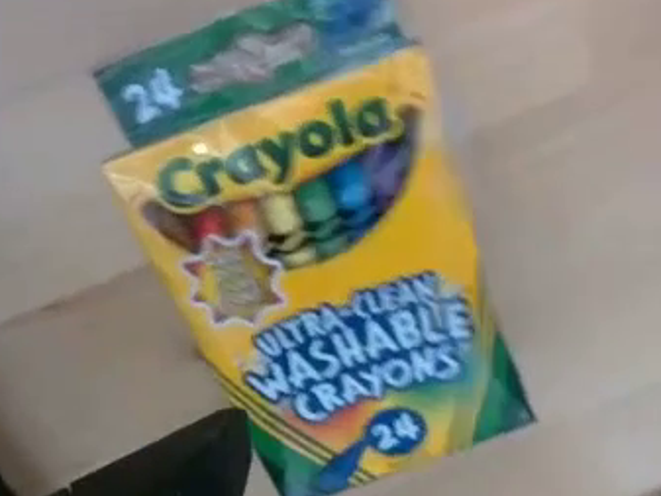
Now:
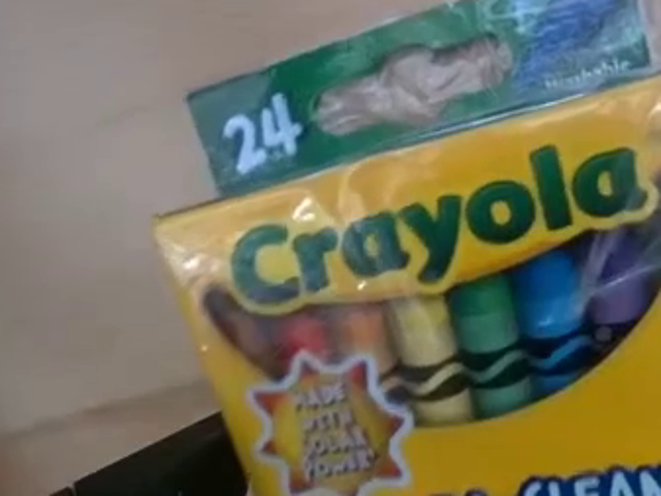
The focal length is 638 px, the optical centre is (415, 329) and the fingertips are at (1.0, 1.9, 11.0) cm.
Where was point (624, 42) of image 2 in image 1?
[381, 24]
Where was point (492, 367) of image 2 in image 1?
[324, 229]
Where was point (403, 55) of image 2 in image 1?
[243, 36]
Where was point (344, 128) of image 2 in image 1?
[211, 88]
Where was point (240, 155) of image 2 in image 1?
[139, 112]
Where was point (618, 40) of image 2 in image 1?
[378, 23]
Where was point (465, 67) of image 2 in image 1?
[286, 43]
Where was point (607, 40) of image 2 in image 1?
[371, 23]
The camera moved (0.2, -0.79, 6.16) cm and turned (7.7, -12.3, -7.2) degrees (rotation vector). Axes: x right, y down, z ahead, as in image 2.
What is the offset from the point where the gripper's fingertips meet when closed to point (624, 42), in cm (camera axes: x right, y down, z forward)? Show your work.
In image 1: (381, 24)
Lens distortion: small
Corrected for the turn = (381, 24) rotated by (-7.7, 12.3, 7.2) degrees = (549, 126)
Disparity in y = 126 - 42 = 84 px
Pixels from centre = 126 - 329 = -203 px
Depth = (focal length * move down - pixels from centre * move ahead) / disparity = (638 * (-0.79) - (-203) * 6.16) / 84 = (-504.02 - (-1250.48)) / 84 = 746.46 / 84 = 8.9 cm
Right of the camera = (x - centre x) * depth / focal length = (624 - 415) * 8.9 / 638 = 2.9 cm
Down from the camera = (y - centre y) * depth / focal length = (42 - 329) * 8.9 / 638 = -4.0 cm
From the fingertips = (right, down, depth) - fingertips = (2.9, -4.0, 8.9) - (1.0, 1.9, 11.0) = (1.9, -5.9, -2.1) cm
Would the fingertips close on that exact spot? no
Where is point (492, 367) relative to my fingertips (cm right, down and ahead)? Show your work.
In image 1: (324, 229)
Lens distortion: small
Corrected for the turn = (324, 229) rotated by (-7.7, 12.3, 7.2) degrees = (469, 314)
Disparity in y = 314 - 367 = -53 px
Pixels from centre = 314 - 329 = -15 px
Depth = (focal length * move down - pixels from centre * move ahead) / disparity = (638 * (-0.79) - (-15) * 6.16) / (-53) = (-504.02 - (-92.4)) / (-53) = -411.62 / (-53) = 7.8 cm
Right of the camera = (x - centre x) * depth / focal length = (492 - 415) * 7.8 / 638 = 0.9 cm
Down from the camera = (y - centre y) * depth / focal length = (367 - 329) * 7.8 / 638 = 0.5 cm
From the fingertips = (right, down, depth) - fingertips = (0.9, 0.5, 7.8) - (1.0, 1.9, 11.0) = (-0.1, -1.4, -3.2) cm
Would the fingertips close on that exact spot? no
